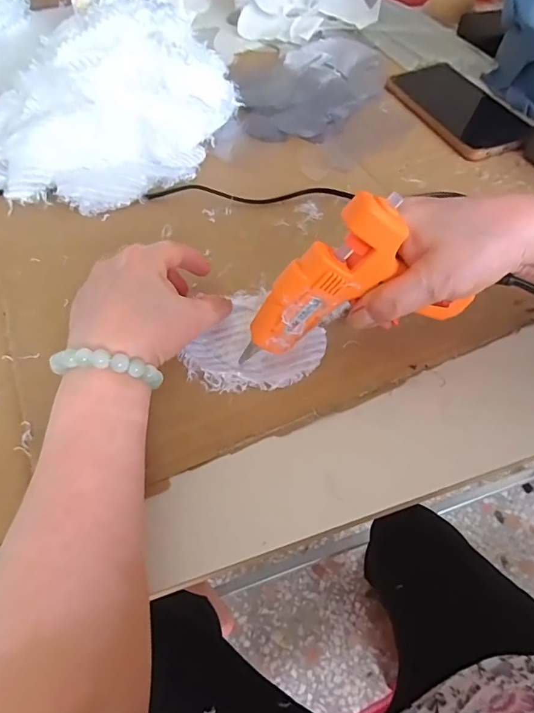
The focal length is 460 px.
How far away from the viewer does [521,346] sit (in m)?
0.339

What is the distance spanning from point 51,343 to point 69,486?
0.548 feet

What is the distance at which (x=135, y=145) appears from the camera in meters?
0.442

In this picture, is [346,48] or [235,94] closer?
[235,94]

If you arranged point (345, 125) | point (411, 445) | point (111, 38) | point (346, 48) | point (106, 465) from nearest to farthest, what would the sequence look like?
point (106, 465), point (411, 445), point (111, 38), point (345, 125), point (346, 48)

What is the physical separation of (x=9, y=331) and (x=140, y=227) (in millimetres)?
142

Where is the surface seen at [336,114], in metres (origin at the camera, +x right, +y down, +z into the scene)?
(0.073, -0.256, 0.508)

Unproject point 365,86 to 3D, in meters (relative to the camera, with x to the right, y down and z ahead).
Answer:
(0.110, -0.303, 0.542)

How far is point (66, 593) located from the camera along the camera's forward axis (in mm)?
186

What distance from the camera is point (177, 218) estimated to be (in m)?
0.414

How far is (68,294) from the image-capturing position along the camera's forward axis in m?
0.371

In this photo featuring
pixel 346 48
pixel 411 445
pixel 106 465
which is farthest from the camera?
pixel 346 48

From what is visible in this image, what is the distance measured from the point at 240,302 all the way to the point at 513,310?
203mm

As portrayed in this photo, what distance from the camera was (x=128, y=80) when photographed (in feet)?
1.388

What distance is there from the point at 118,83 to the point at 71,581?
1.363 feet

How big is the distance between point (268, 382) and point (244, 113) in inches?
13.47

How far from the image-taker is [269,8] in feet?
2.121

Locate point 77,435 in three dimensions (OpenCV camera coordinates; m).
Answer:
(-0.094, 0.040, 0.224)

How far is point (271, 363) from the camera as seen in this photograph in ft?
1.070

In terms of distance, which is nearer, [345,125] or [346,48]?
[345,125]

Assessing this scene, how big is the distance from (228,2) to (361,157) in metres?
0.455

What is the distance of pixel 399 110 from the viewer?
518 mm

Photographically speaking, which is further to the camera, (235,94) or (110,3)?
(235,94)
